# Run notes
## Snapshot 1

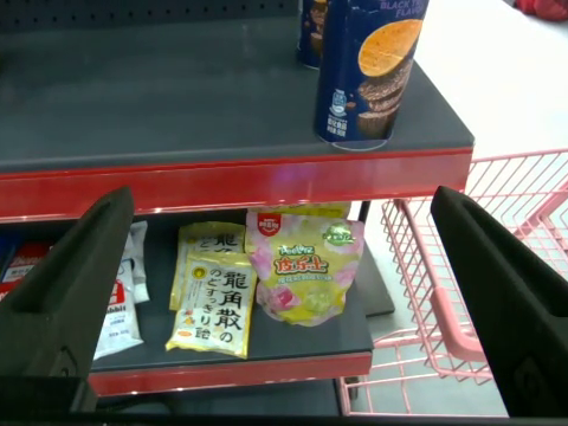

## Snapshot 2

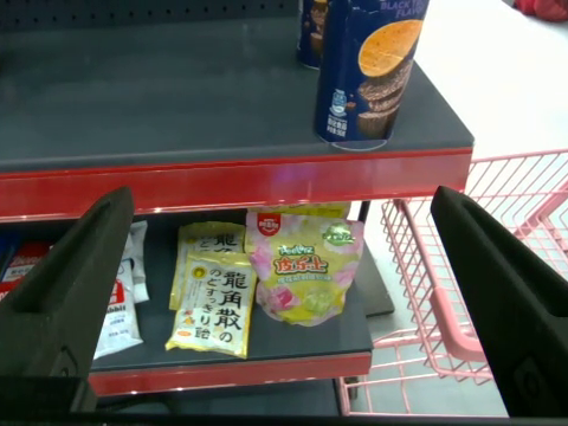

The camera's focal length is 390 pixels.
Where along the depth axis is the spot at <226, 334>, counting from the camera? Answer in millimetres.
627 mm
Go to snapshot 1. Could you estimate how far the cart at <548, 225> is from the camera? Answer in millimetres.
725 mm
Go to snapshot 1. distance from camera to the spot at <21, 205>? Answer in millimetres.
292 mm
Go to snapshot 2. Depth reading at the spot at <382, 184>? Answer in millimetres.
329 mm
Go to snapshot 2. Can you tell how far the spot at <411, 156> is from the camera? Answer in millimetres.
321 mm
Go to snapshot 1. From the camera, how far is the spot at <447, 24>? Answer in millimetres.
2435 mm
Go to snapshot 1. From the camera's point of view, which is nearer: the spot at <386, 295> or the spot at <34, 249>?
The spot at <34, 249>
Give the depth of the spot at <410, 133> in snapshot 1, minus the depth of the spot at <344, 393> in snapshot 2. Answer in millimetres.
-552 mm
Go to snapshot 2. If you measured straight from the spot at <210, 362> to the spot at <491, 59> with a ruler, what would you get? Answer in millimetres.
2304 mm
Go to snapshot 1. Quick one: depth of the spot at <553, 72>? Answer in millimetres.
2155 mm
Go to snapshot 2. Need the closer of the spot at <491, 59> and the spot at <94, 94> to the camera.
The spot at <94, 94>
